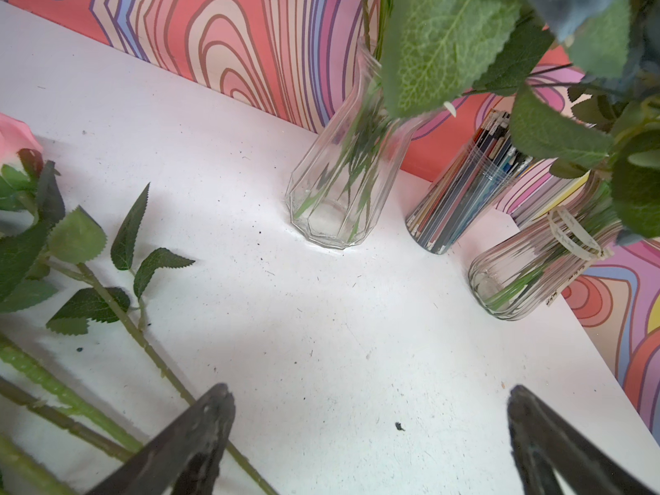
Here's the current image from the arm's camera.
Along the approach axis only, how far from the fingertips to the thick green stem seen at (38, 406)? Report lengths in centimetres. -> about 3.1 cm
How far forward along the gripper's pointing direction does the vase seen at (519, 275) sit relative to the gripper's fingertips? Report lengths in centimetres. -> about 24.9 cm
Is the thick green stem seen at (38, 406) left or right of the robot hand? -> left
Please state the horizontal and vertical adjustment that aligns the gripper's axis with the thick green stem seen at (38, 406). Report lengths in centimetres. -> left: 17.1 cm; down: 5.0 cm
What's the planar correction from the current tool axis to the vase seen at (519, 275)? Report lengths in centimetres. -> right: 20.5 cm; down: 11.5 cm
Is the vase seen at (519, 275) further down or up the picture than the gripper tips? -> up
